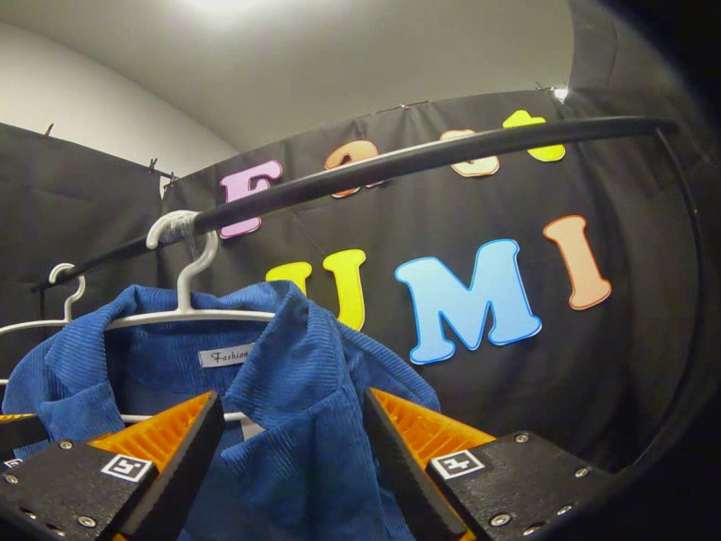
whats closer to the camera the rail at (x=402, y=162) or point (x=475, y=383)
rail at (x=402, y=162)

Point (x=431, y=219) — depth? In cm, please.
80.9

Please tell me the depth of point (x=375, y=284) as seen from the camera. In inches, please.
30.8

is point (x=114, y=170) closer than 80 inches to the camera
Yep.

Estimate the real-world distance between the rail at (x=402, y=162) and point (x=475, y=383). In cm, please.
65.0

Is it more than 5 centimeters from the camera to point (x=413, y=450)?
Yep.

